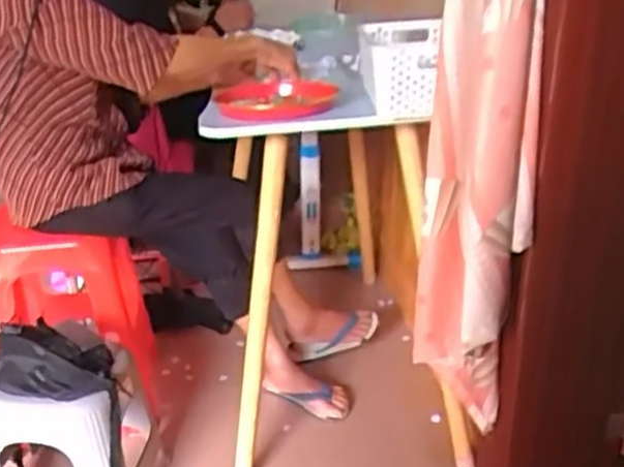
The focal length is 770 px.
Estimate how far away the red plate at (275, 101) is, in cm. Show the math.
Opposite edges: (215, 103), (338, 94)
True size: about 22.2 cm
Size in pixels = sqrt((338 - 215)^2 + (103 - 94)^2) = 123 px
Distance = focal length * true size / size in pixels = 770 * 22.2 / 123 = 139.0 cm
